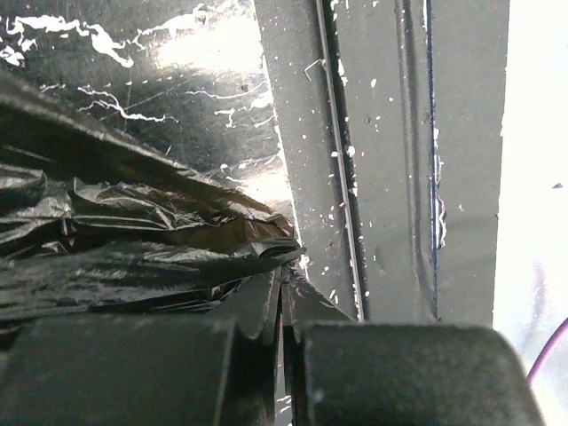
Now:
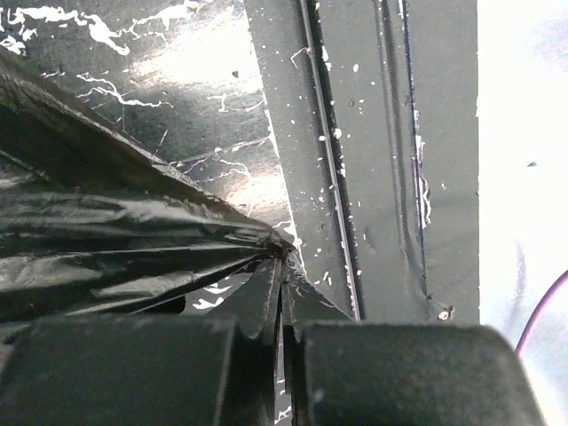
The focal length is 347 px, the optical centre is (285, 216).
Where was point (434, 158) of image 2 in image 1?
[452, 178]
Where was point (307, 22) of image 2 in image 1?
[323, 33]
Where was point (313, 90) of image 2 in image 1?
[327, 104]
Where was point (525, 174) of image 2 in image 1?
[549, 196]
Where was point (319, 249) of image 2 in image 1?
[326, 268]
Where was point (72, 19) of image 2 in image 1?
[73, 29]
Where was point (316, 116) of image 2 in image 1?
[329, 131]
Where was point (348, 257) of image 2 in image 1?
[356, 277]
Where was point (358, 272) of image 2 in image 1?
[367, 293]
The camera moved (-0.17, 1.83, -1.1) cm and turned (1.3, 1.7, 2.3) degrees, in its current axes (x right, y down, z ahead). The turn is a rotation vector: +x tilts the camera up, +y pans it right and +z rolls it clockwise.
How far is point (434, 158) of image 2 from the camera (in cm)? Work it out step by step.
Same point in image 1: (452, 178)
Lens distortion: small
Corrected for the turn = (452, 178) rotated by (-1.3, -1.7, -2.3) degrees = (438, 180)
Disparity in y = 180 - 158 = 22 px
Pixels from centre = 180 - 216 = -36 px
Depth = (focal length * move down - pixels from centre * move ahead) / disparity = (347 * 1.83 - (-36) * (-1.1)) / 22 = (635.01 - 39.6) / 22 = 595.41 / 22 = 27.1 cm
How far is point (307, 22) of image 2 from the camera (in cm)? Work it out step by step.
Same point in image 1: (323, 33)
Lens distortion: small
Corrected for the turn = (323, 33) rotated by (-1.3, -1.7, -2.3) degrees = (305, 42)
Disparity in y = 42 - 22 = 20 px
Pixels from centre = 42 - 216 = -174 px
Depth = (focal length * move down - pixels from centre * move ahead) / disparity = (347 * 1.83 - (-174) * (-1.1)) / 20 = (635.01 - 191.4) / 20 = 443.61 / 20 = 22.2 cm
